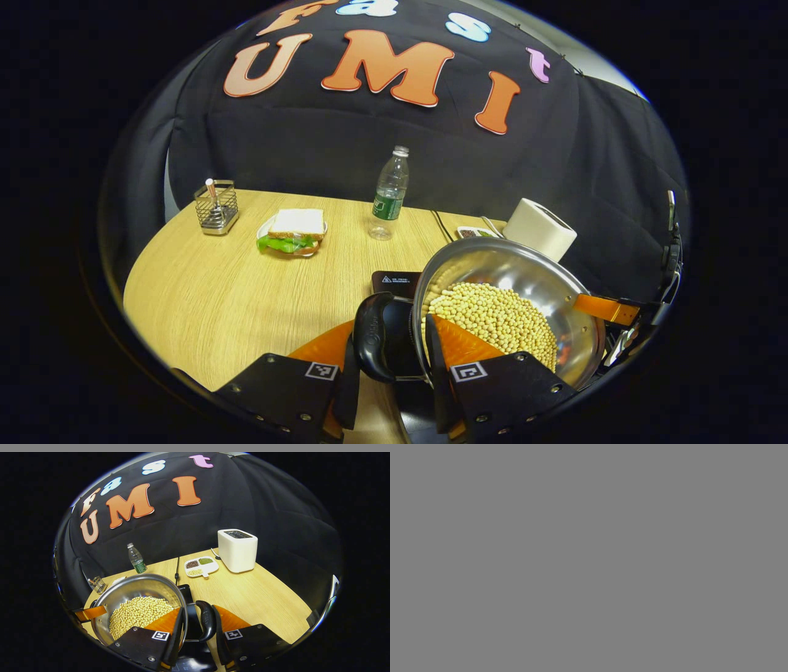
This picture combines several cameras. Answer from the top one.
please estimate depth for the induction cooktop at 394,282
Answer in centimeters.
26.7 centimeters
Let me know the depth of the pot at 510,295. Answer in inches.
9.1 inches
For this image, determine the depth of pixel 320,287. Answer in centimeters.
28.3 centimeters
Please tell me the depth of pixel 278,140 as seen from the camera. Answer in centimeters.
48.7 centimeters
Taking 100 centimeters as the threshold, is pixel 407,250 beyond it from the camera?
Nope
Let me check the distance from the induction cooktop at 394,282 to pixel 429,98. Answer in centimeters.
55.3 centimeters
